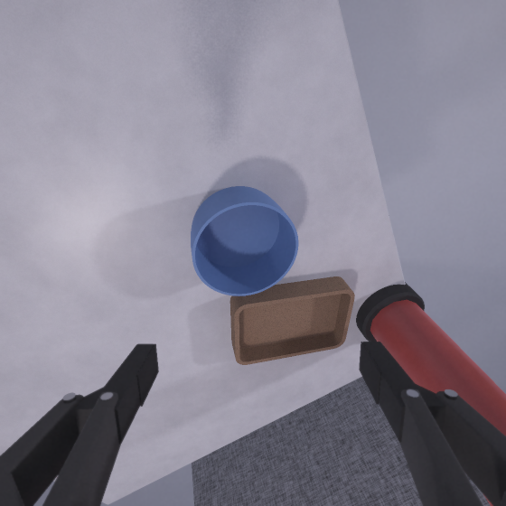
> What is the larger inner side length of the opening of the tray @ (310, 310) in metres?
0.132 metres.
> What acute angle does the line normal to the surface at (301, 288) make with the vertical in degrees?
90 deg.
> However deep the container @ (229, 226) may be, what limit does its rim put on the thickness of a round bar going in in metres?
0.092 metres.
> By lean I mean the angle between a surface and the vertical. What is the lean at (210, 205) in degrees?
3 deg.
